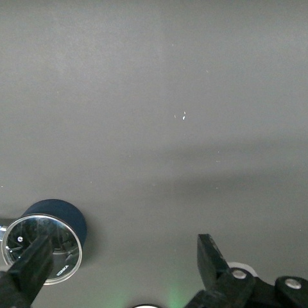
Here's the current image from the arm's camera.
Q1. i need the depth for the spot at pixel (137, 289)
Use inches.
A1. 25.7 inches.

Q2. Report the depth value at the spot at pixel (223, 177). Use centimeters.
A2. 57.8 centimeters.

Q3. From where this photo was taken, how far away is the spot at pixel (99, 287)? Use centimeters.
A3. 64.8 centimeters.

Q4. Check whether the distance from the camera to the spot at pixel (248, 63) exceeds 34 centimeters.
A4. Yes.

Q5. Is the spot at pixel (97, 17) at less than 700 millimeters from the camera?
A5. Yes.

